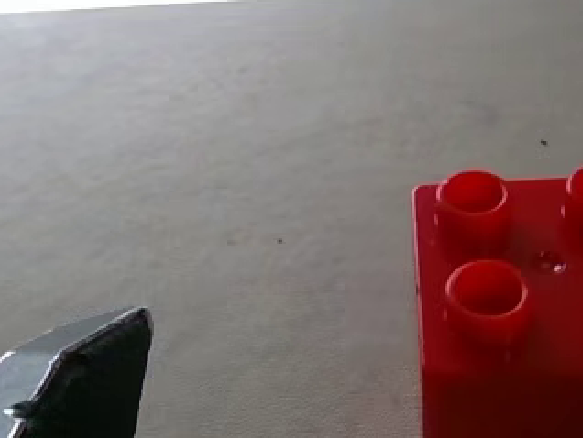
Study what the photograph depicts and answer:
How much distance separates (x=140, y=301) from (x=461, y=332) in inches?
3.11

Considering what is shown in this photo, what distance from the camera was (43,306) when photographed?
141 millimetres

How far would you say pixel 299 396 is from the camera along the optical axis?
0.379 ft

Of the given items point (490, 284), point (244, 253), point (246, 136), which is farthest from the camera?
point (246, 136)

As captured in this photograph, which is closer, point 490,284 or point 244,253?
point 490,284

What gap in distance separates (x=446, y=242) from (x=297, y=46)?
12.9 centimetres

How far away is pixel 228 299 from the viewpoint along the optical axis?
13.5 centimetres

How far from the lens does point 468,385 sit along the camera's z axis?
7.3 centimetres

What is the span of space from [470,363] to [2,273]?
0.110 m

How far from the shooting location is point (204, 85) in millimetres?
196

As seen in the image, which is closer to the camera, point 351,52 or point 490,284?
point 490,284

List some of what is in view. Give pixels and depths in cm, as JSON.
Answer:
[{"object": "red cube", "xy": [558, 358], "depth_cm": 7.2}]

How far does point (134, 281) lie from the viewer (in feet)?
0.469

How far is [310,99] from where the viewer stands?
184 mm

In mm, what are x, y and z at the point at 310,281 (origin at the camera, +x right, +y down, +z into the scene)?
(4, 12, 136)

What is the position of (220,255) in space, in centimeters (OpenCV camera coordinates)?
(-1.4, 0.7, 14.5)

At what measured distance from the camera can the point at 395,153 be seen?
6.40 inches
